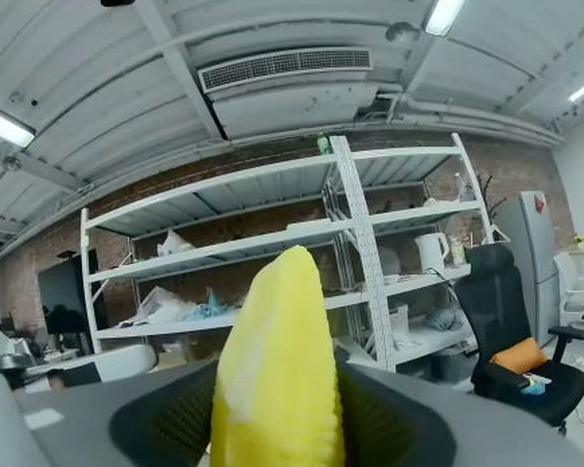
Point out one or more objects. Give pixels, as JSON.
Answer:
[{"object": "corn cob", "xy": [275, 386]}]

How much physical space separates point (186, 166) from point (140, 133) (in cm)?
59.8

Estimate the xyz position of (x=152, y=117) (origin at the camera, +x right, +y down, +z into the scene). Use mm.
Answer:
(-1263, -1130, 1564)

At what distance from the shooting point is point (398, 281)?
1.084 m

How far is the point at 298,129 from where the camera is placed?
1782 mm

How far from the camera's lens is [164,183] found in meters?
1.865

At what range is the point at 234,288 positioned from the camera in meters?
1.642

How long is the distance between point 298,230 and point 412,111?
1723 mm

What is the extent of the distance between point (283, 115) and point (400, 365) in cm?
208.1

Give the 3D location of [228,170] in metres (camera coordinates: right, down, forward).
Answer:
(-0.601, -0.617, 1.875)

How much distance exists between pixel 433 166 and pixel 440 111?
70.9cm

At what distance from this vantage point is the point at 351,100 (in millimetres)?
1558

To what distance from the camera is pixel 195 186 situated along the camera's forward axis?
1.152 metres

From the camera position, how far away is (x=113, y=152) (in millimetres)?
1738

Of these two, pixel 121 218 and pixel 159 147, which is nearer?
pixel 121 218

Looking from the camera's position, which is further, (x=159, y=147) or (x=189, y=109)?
(x=159, y=147)

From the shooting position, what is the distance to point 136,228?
1499 millimetres

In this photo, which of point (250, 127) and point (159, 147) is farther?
point (159, 147)
